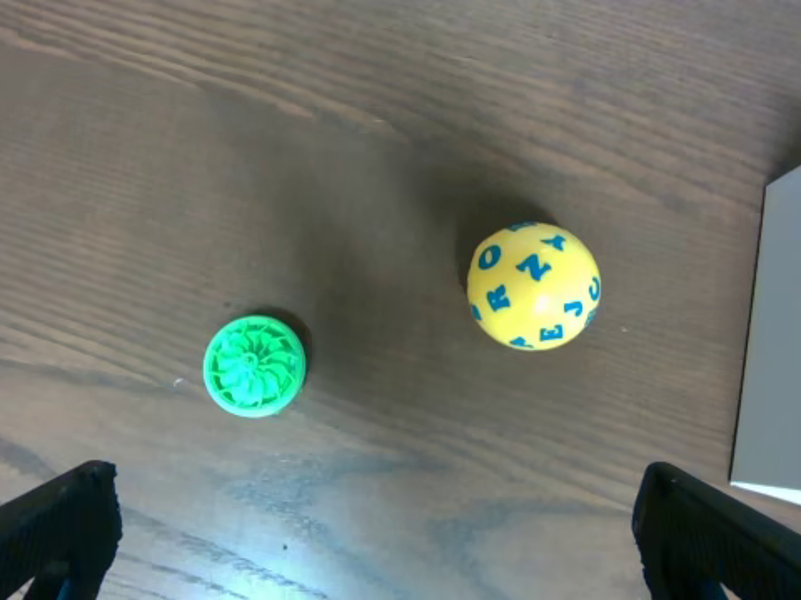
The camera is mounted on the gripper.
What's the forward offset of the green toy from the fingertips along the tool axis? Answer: 16.3cm.
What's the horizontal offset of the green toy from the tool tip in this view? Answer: Left 5.7cm.
